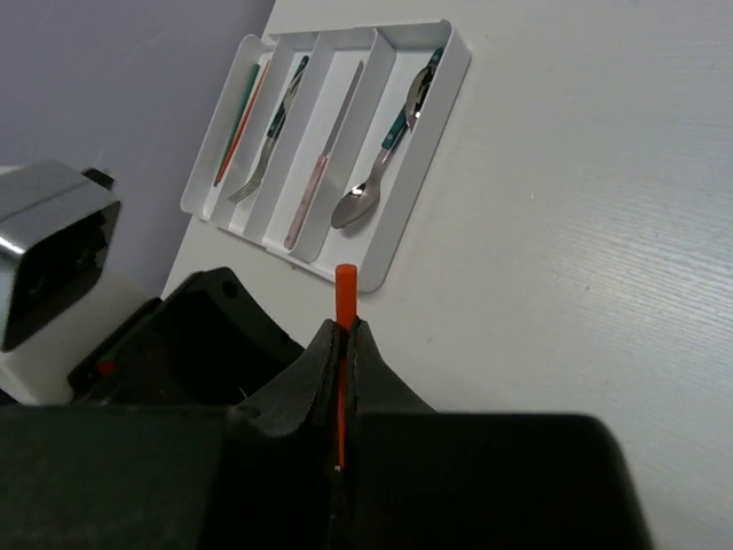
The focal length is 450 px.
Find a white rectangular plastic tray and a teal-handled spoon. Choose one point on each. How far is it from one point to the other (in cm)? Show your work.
White rectangular plastic tray: pixel (393, 52), depth ≈ 49.0 cm
Teal-handled spoon: pixel (362, 197), depth ≈ 46.7 cm
Difference across the image ≈ 16.8 cm
Depth difference = 49.0 - 46.7 = 2.3 cm
Total distance = √(difference across the image² + depth difference²) = √(16.8² + 2.3²) = 17.0 cm
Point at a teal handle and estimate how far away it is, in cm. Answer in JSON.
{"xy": [401, 123], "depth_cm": 45.5}
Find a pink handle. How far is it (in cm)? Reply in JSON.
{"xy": [304, 206], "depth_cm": 52.1}
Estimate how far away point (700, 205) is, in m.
0.306
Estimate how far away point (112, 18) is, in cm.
56.2
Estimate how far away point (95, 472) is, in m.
0.031
